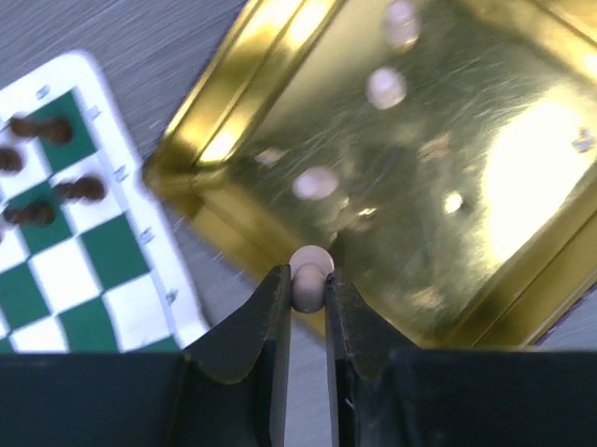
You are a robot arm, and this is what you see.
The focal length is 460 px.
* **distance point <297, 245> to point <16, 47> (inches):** 7.7
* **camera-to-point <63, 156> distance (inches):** 10.5
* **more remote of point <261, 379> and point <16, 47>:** point <16, 47>
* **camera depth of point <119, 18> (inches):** 9.8
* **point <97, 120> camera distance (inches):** 10.2
